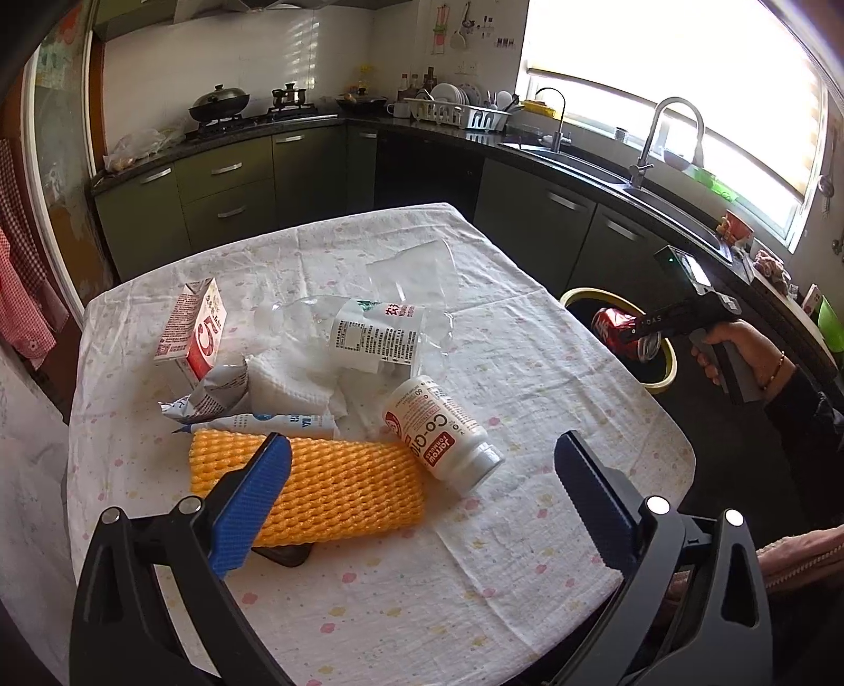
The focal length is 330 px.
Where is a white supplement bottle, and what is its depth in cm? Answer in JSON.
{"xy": [435, 427], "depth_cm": 19.9}
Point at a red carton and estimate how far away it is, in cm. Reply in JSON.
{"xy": [189, 344], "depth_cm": 21.3}
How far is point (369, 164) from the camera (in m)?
1.325
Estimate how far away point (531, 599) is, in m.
0.156
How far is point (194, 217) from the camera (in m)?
1.097
